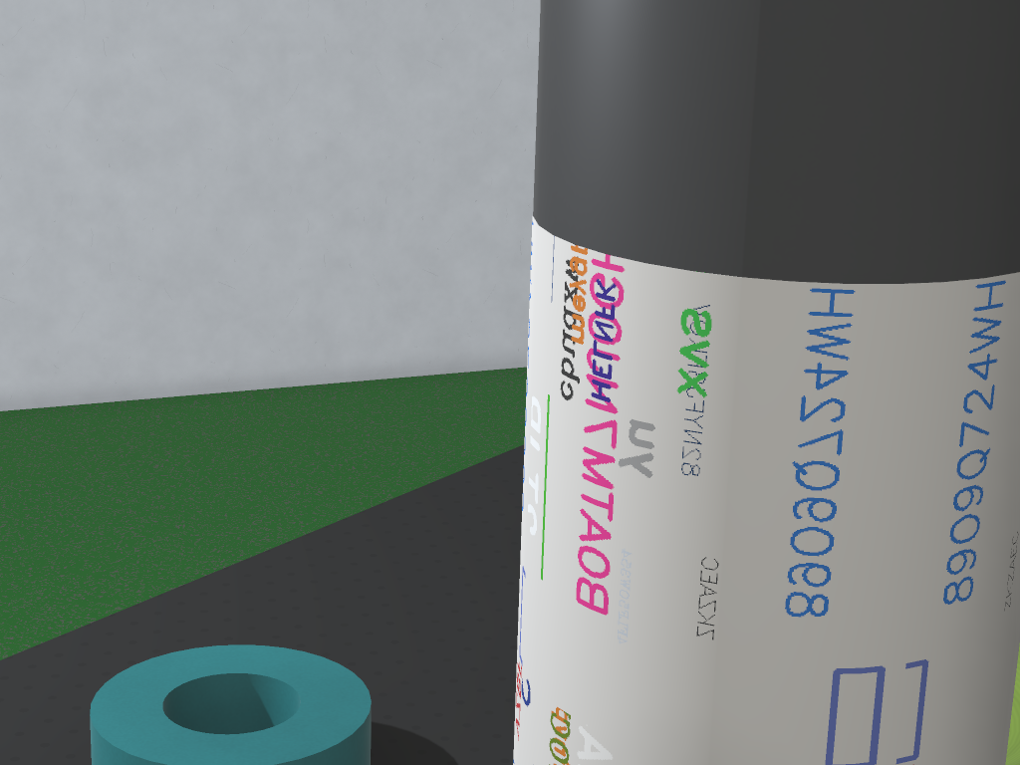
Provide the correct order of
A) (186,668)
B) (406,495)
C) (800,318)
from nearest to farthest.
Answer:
(800,318), (186,668), (406,495)

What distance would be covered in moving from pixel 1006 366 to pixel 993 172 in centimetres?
3.2

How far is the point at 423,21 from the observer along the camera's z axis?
293.2 centimetres

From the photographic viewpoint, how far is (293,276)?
296.4 cm

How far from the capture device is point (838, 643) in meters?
0.29

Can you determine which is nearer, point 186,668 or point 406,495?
point 186,668

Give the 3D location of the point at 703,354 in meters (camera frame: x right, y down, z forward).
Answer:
(0.029, -0.004, 0.282)

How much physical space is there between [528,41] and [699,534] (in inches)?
109.32

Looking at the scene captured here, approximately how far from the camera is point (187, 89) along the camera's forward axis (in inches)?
111.00

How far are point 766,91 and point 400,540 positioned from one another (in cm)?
34.7

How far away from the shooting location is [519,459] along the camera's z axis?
67.5cm

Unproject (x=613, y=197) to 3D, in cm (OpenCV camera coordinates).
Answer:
(1.6, -2.8, 28.6)

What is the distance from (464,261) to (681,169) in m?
2.80

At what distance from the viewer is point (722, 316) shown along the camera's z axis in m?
0.28

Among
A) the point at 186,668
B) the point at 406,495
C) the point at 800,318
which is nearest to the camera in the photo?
the point at 800,318

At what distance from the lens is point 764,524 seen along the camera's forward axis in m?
0.29

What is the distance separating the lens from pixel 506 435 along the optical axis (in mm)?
2807

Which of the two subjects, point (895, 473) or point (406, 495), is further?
point (406, 495)

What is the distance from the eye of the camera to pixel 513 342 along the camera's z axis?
3.15m

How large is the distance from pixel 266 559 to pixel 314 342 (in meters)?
2.45

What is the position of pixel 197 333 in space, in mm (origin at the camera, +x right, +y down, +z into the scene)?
(-486, -77, 2930)

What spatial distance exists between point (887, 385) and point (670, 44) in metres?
0.06
